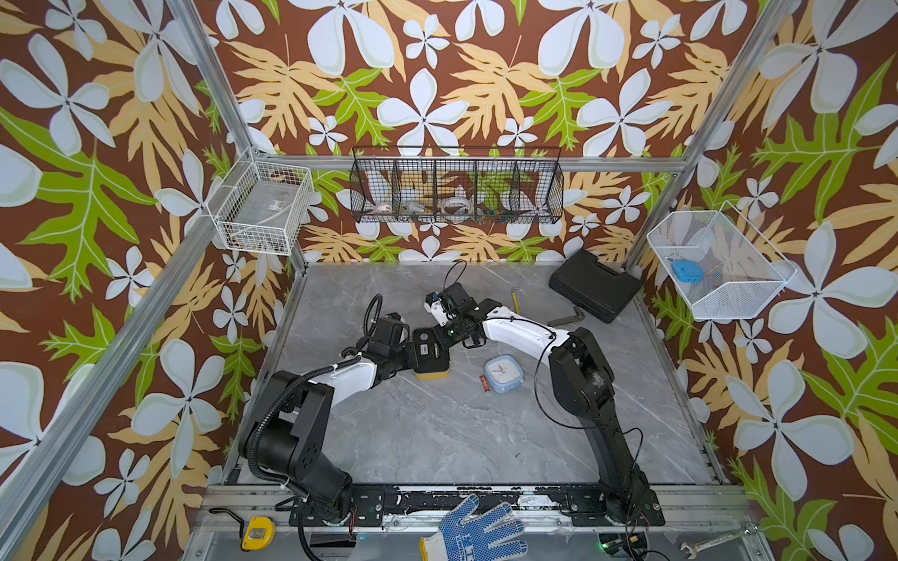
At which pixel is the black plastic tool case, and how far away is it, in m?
(605, 291), 1.104 m
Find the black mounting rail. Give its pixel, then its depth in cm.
(541, 505), 76.8 cm
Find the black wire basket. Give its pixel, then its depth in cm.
(437, 183), 98.3 cm
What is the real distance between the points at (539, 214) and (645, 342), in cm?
51.0
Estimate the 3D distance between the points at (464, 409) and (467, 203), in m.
0.574
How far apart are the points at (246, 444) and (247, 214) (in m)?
0.606
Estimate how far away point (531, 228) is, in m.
1.149
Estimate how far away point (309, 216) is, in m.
1.109
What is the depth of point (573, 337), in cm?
59.6
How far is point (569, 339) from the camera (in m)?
0.597
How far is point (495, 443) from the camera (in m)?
0.849
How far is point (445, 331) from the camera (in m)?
0.865
